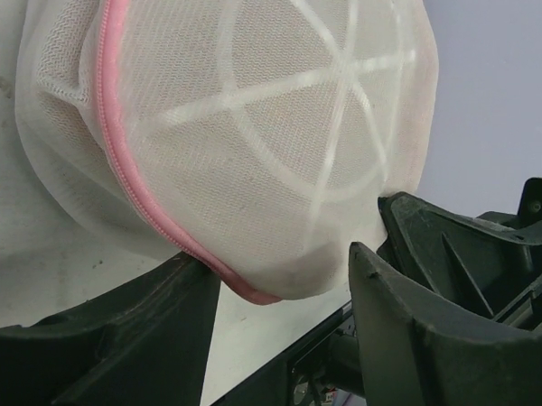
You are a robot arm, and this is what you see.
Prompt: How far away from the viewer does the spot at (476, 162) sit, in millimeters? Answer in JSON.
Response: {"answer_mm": 624}

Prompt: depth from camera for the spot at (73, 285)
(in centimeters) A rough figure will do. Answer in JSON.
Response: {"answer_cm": 19}

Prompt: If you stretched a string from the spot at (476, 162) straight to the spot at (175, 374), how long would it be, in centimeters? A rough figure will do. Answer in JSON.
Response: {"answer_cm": 65}

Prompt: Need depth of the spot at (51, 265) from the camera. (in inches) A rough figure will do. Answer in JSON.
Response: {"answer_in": 7}

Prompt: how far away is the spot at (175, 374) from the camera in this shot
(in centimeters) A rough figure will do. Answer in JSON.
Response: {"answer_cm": 10}

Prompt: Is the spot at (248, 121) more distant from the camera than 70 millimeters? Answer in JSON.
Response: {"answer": true}

